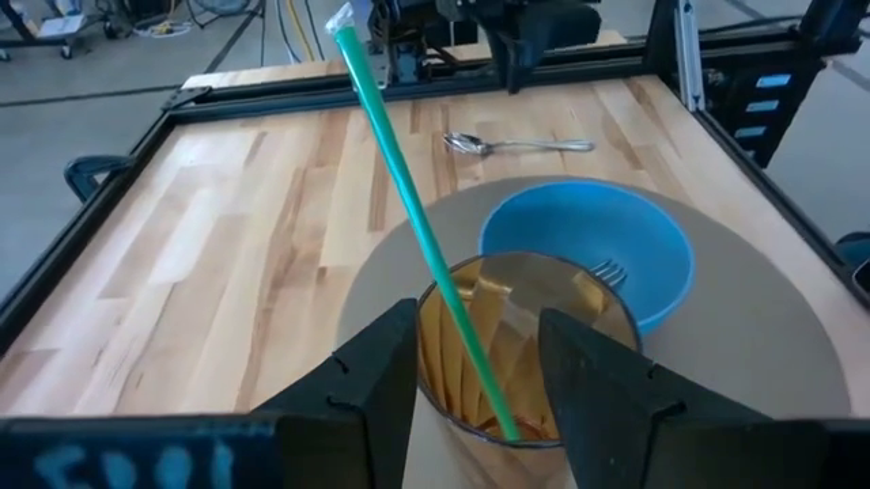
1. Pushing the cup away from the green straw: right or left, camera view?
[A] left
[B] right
B
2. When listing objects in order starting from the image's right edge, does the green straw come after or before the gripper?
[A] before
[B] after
B
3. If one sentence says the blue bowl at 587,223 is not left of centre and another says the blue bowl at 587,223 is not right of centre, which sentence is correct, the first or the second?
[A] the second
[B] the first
B
